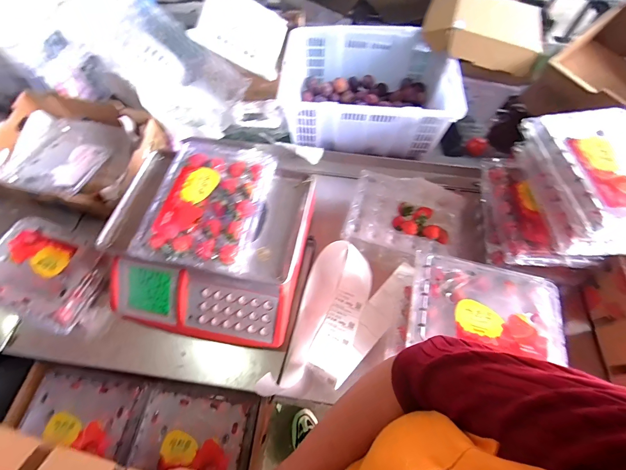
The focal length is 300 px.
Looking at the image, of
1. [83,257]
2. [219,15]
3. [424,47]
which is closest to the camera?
[83,257]

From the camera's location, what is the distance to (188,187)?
492mm

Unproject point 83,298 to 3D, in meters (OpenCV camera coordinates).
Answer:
(-0.414, 0.115, 0.541)

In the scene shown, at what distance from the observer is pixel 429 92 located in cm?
78.1

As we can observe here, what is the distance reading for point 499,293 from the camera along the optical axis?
1.661ft

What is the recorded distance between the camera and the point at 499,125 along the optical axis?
75.2 cm

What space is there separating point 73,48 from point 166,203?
59.0 cm

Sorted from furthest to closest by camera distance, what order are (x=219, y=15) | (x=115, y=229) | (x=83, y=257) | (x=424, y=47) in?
(x=424, y=47) > (x=219, y=15) > (x=83, y=257) > (x=115, y=229)

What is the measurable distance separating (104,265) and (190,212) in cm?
25.9

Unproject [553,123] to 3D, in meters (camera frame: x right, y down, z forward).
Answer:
(0.404, -0.187, 0.504)

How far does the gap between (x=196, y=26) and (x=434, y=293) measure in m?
0.721

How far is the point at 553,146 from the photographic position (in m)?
0.493

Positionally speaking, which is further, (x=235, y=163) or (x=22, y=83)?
(x=22, y=83)

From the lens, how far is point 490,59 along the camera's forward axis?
667mm

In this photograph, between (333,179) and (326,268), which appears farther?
(333,179)

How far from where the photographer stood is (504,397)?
0.687 feet

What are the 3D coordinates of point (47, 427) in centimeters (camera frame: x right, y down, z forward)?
(-50.6, 36.7, 57.2)

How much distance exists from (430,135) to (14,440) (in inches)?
31.73

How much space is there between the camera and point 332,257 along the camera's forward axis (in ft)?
1.970

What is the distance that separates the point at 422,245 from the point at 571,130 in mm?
310

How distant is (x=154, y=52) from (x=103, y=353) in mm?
670

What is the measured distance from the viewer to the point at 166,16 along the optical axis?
65.7 centimetres

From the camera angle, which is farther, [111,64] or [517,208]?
[111,64]
